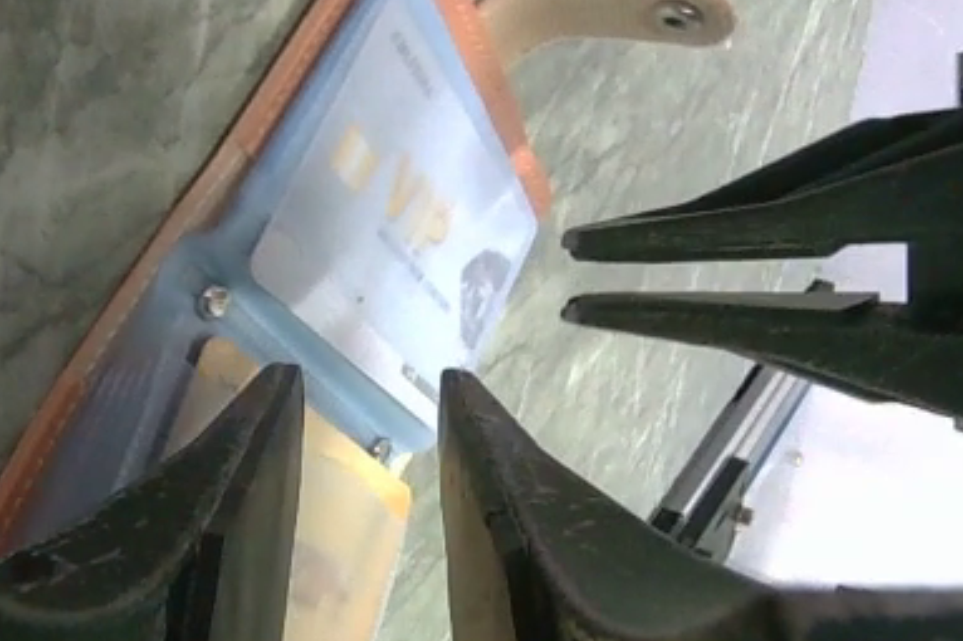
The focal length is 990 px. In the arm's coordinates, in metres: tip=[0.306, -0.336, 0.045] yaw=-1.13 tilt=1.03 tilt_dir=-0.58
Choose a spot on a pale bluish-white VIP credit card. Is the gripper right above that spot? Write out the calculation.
Pale bluish-white VIP credit card: at (393, 245)
Spot straight below the gripper: (252, 339)
Offset right in the picture ≈ 0.035 m
Offset up in the picture ≈ 0.007 m
Picture right, in the arm's axes = (cos(yaw), sin(yaw)) = (cos(-1.13), sin(-1.13)) = (0.427, -0.904)
Picture up, in the arm's axes = (-sin(yaw), cos(yaw)) = (0.904, 0.427)
Move = offset right * picture right + offset up * picture up = 0.035 * (0.427, -0.904) + 0.007 * (0.904, 0.427) = (0.021, -0.029) m
Target = tip + move = (0.306, -0.336) + (0.021, -0.029) = (0.327, -0.365) m
Distance to move = sqrt(0.021^2 + (-0.029)^2) = 0.036 m
Lined up (within 0.02 m)? 0.036 >= 0.02, so no
